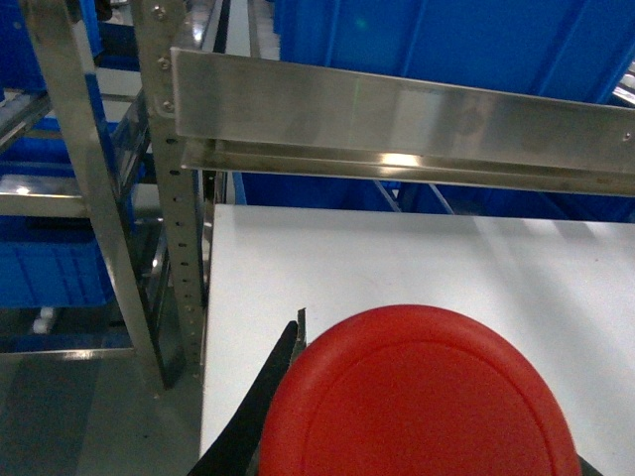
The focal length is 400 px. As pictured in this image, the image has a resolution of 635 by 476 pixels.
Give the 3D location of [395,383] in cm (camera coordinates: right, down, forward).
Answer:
(1.1, 2.1, 6.3)

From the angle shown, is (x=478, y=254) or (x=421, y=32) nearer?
(x=421, y=32)

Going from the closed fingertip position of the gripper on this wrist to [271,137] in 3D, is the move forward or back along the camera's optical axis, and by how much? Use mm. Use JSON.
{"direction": "forward", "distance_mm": 234}

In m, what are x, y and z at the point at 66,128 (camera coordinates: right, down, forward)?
(-0.270, -0.126, 0.420)

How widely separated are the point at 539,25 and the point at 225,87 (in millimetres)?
259

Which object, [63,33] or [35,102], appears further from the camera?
[35,102]

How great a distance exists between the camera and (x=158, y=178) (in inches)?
20.93

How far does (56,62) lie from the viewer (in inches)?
14.79

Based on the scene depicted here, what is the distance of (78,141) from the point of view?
0.433 metres

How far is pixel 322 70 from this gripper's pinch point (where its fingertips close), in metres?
0.254

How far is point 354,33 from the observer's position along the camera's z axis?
0.307m

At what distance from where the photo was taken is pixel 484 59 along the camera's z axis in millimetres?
340

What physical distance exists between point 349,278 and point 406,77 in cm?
19.3

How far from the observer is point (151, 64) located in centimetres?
40.5

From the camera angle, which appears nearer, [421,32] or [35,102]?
[421,32]

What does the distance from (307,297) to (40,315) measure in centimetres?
72.3

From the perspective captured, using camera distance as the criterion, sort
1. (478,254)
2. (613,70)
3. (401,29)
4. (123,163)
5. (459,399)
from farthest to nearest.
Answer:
(123,163)
(478,254)
(613,70)
(401,29)
(459,399)

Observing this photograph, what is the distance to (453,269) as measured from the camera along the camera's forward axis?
0.447 m

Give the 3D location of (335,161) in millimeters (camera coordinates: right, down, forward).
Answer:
(11, -84, 388)

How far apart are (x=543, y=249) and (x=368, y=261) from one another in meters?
0.239

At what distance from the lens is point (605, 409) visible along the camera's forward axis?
36.6cm

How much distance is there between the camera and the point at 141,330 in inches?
28.86

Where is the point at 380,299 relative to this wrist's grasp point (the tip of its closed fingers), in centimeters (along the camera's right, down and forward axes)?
(4.6, 2.8, 29.5)

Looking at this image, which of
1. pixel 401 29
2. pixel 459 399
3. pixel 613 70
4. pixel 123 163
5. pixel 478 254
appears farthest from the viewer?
pixel 123 163

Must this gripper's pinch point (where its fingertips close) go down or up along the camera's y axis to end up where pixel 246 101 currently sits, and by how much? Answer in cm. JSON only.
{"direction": "up", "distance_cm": 13.6}

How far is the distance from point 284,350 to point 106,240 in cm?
56.4

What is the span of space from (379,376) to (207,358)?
0.944ft
